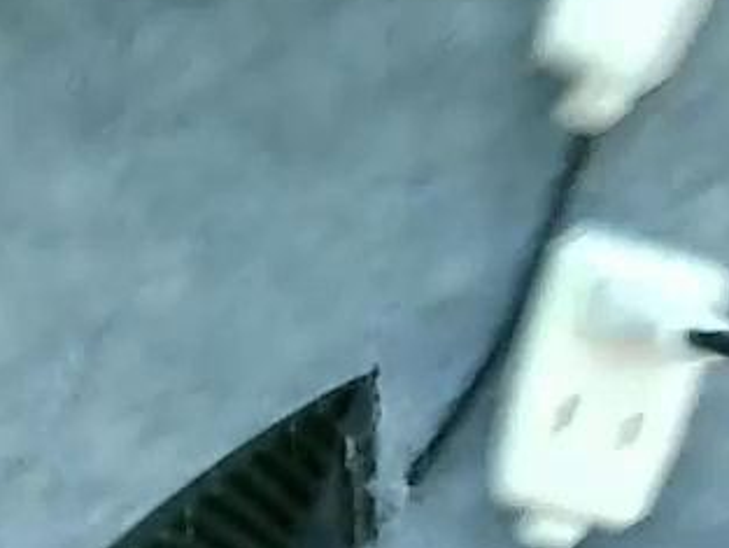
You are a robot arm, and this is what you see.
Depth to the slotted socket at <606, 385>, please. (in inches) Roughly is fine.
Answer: About 8in
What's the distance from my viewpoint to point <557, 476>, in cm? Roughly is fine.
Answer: About 20cm
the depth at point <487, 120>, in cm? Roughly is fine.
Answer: About 21cm
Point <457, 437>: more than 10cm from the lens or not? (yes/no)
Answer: Yes
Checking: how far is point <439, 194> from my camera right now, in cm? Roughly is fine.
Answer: About 22cm
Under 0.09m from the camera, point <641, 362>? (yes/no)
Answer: No
